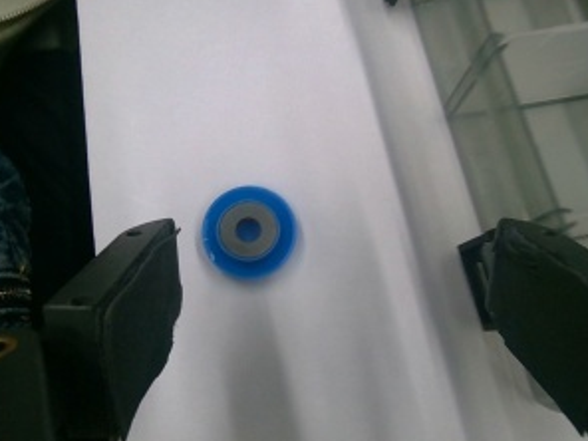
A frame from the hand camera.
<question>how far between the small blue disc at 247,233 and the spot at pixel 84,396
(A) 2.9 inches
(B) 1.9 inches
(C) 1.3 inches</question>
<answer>(A) 2.9 inches</answer>
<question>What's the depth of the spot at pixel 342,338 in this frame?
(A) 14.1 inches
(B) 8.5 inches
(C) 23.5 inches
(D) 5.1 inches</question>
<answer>(D) 5.1 inches</answer>
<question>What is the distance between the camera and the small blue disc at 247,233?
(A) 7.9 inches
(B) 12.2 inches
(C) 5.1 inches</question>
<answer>(C) 5.1 inches</answer>
